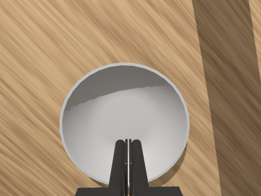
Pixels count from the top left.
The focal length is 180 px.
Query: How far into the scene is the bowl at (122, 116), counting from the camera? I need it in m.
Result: 0.235 meters
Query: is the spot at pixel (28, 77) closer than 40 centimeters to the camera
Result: Yes
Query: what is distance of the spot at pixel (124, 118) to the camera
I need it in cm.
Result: 23.6 centimeters
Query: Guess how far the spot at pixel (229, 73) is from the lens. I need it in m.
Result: 0.232 meters
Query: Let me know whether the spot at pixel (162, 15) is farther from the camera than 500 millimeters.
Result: No
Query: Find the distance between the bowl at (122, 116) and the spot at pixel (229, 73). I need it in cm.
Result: 14.4 centimeters
